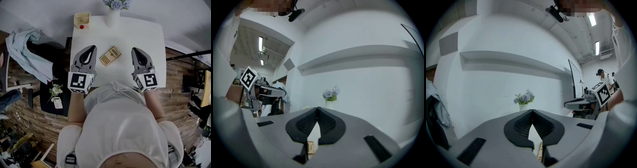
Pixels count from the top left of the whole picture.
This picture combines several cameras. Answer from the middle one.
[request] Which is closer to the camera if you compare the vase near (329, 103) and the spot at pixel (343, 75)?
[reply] It looks like the vase near (329, 103) is nearer.
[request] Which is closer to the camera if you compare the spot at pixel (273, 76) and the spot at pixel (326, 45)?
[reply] It looks like the spot at pixel (326, 45) is nearer.
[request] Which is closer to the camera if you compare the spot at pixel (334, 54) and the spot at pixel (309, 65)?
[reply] It looks like the spot at pixel (334, 54) is nearer.
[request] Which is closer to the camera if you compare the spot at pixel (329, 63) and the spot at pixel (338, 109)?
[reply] It looks like the spot at pixel (338, 109) is nearer.
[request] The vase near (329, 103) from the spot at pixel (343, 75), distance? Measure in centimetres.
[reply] I get 35.8 cm.
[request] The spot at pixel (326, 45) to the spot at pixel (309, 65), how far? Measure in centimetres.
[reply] Around 40.0 cm.
